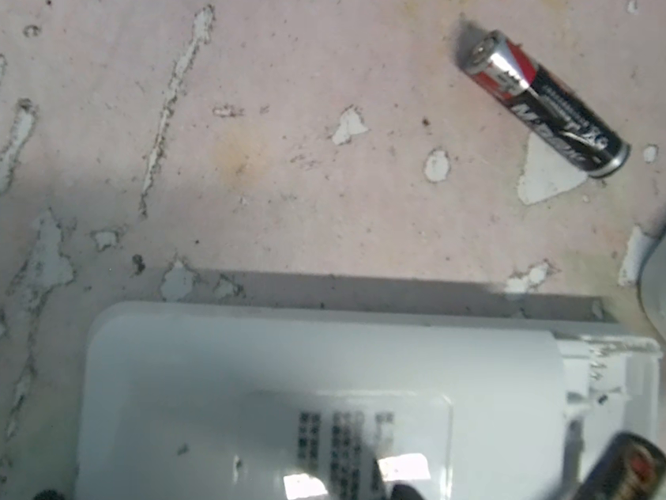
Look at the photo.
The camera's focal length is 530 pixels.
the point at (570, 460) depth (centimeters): 13
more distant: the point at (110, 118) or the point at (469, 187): point at (469, 187)
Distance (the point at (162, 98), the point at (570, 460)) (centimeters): 11
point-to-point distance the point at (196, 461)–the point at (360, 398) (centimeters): 3
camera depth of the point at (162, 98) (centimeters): 10
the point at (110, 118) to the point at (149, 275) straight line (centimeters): 3
